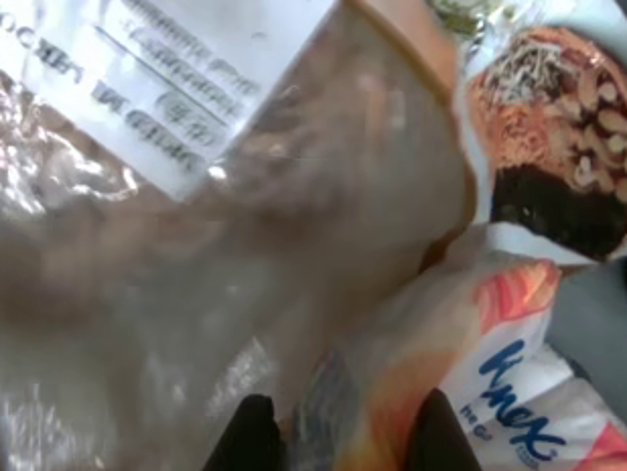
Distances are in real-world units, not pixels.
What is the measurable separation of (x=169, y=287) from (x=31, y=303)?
0.027m

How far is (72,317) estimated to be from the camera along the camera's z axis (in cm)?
13.1

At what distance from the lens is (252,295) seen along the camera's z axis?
130 millimetres

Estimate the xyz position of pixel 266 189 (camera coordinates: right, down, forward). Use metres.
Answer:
(-0.009, -0.009, 0.127)

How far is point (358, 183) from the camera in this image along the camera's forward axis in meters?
0.126

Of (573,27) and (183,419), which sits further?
(183,419)

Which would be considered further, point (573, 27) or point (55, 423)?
point (55, 423)

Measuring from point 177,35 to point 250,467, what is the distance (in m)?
0.077

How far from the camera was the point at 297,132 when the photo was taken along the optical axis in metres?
0.125

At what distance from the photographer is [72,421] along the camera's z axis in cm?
13.3

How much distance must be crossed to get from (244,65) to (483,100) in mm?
43

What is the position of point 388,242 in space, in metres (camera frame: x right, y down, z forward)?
(0.014, 0.001, 0.127)

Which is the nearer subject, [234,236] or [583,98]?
[583,98]

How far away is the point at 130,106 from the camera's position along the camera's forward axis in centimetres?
11.8

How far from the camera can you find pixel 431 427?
75 millimetres

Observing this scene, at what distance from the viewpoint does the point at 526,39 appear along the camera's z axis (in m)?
0.109

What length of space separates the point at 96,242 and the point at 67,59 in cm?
3.5

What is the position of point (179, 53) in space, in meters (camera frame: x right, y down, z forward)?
(-0.024, -0.032, 0.115)

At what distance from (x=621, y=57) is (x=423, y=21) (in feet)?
0.112

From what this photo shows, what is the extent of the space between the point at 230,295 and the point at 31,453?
52mm

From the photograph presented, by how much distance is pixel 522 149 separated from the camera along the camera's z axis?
4.40 inches
